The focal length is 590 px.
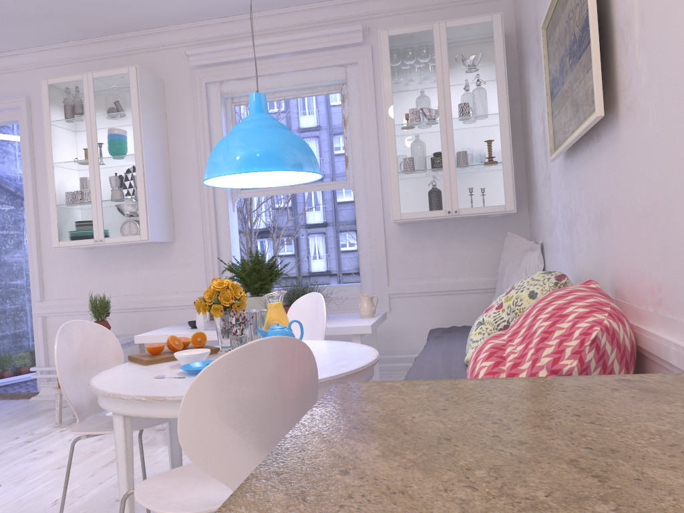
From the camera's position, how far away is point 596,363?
156 centimetres

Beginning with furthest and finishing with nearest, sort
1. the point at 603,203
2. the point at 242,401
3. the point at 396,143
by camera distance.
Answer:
the point at 396,143 > the point at 603,203 > the point at 242,401

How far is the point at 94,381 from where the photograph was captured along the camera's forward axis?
2.22 m

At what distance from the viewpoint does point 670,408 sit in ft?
2.13

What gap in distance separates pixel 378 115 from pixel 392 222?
913 millimetres

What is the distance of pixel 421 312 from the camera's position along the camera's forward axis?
4.39 m

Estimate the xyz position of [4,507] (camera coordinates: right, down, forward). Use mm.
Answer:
(-1533, 1139, 2690)

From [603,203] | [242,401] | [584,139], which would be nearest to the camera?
[242,401]

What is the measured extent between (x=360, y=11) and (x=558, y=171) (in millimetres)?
2280

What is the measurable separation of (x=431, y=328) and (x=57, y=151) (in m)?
3.14

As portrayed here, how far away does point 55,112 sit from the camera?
178 inches

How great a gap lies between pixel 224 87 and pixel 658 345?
3.96 m

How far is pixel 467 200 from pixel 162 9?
2630 mm

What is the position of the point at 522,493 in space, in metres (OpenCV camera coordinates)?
(0.14, 0.18, 0.46)

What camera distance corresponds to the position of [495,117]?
3880 mm

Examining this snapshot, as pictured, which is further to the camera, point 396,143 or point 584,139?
point 396,143

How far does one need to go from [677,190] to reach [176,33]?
427 centimetres

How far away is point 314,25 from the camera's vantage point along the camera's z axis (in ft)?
14.8

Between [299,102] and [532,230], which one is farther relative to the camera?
[299,102]

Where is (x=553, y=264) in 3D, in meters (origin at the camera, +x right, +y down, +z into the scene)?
(1.17, 0.04, 3.27)

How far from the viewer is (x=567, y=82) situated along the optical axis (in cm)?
221

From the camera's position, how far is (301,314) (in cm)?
331

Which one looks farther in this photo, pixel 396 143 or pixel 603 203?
pixel 396 143
